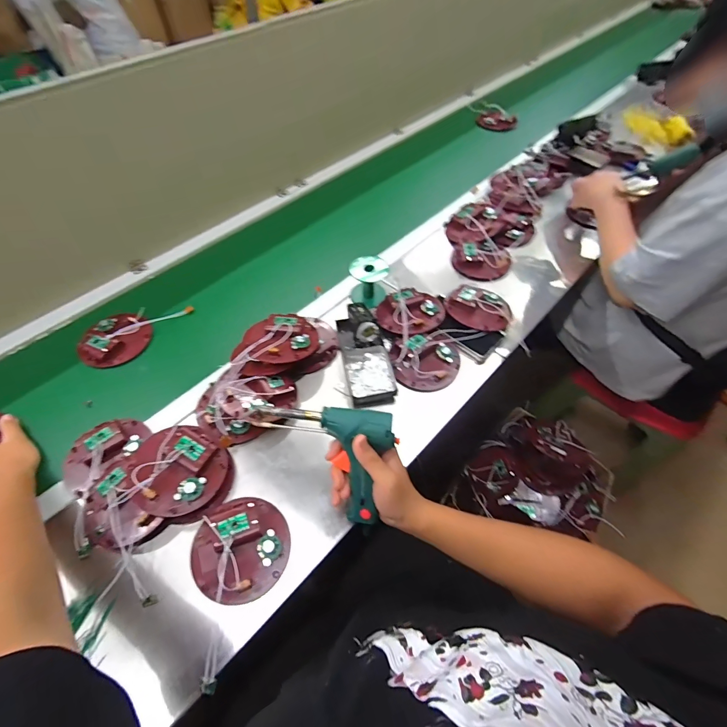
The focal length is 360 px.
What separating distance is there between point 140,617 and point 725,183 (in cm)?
106.1

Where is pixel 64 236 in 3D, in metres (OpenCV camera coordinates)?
(-0.752, -0.316, 0.899)

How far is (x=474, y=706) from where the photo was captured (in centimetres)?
20.3

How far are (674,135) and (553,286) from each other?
2.542ft

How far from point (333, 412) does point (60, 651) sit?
29.8cm

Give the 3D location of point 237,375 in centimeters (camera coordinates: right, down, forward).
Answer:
(-19.9, 2.0, 56.1)

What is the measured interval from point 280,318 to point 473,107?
3.457 ft

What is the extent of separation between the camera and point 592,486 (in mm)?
807

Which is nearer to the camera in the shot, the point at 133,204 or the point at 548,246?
the point at 548,246

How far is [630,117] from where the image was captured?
48.52 inches

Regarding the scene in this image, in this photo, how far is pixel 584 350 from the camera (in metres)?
0.900

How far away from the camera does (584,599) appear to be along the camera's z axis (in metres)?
0.360

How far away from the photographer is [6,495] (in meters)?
0.396

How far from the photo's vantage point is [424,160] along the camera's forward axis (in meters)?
1.155

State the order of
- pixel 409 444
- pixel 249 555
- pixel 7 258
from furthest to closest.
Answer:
pixel 7 258
pixel 409 444
pixel 249 555

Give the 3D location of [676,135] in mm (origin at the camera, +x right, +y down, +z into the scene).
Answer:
(885, -644, 1085)

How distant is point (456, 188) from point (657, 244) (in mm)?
731

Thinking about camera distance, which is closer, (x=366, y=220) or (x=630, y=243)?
(x=630, y=243)

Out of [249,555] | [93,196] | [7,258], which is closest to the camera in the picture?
[249,555]

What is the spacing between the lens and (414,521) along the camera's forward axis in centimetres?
41.6

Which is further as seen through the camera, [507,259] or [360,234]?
[360,234]

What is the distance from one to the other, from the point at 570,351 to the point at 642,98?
924 mm

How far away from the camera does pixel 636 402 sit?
0.906 m
